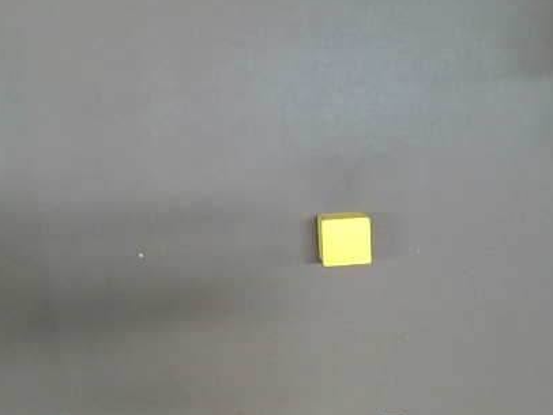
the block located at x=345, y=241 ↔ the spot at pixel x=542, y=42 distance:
29.5 centimeters
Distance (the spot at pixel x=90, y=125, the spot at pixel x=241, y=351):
30.6 centimeters
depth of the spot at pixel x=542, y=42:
56.7 centimeters
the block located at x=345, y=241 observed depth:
54.6 centimeters
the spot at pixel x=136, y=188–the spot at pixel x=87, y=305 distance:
14.9 centimeters
